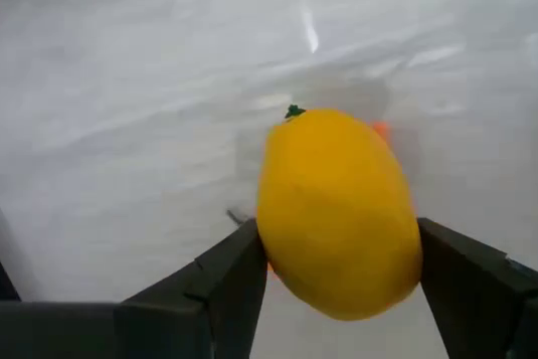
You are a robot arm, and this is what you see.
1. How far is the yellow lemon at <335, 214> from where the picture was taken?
It's roughly 0.080 meters from the lens.
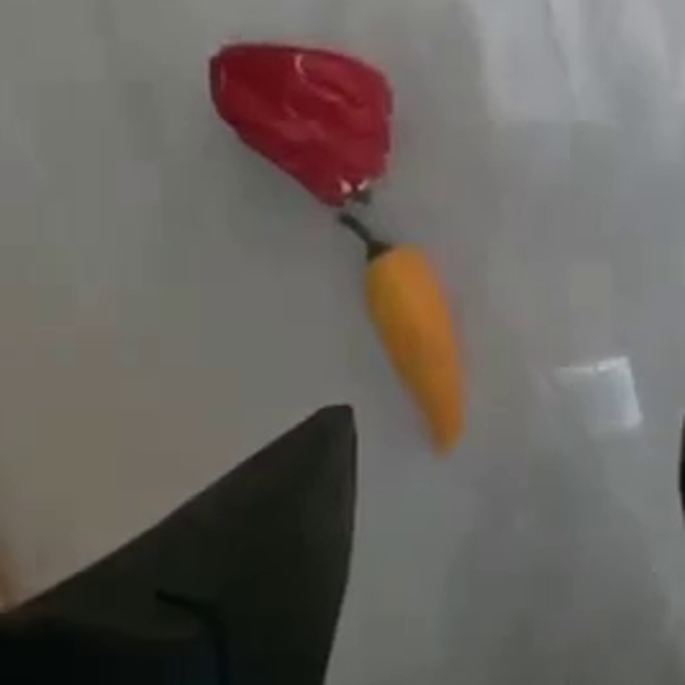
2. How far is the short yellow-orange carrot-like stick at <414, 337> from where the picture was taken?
It's roughly 0.190 meters from the lens.
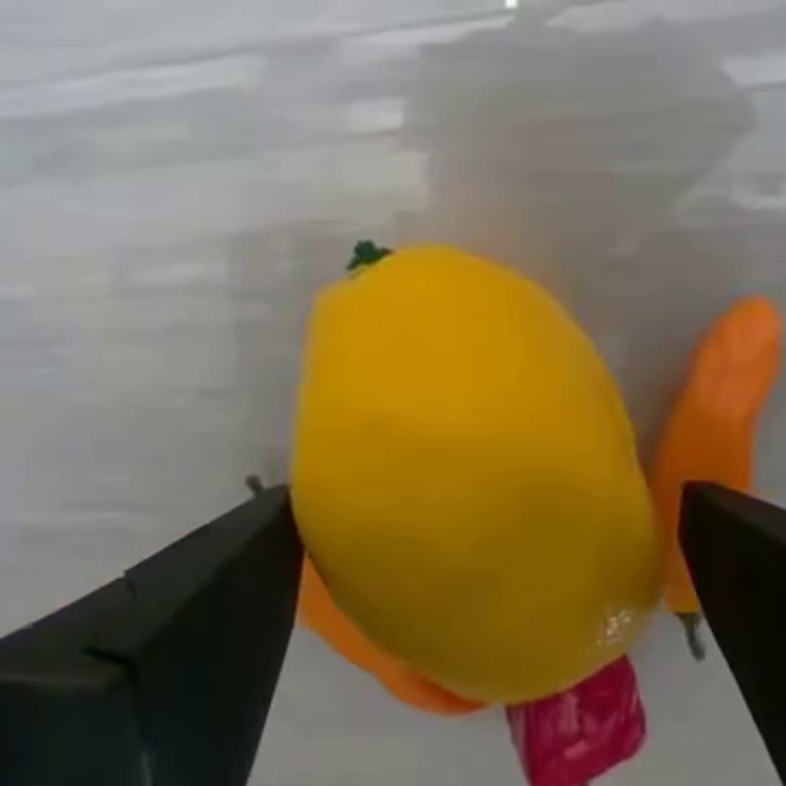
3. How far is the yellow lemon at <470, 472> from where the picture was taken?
It's roughly 0.090 meters from the lens.
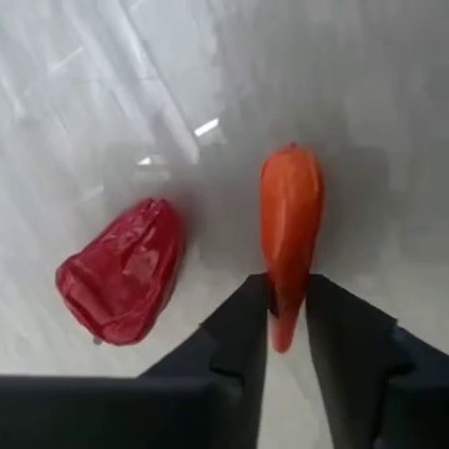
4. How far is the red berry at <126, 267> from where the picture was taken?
It's roughly 0.102 meters from the lens.
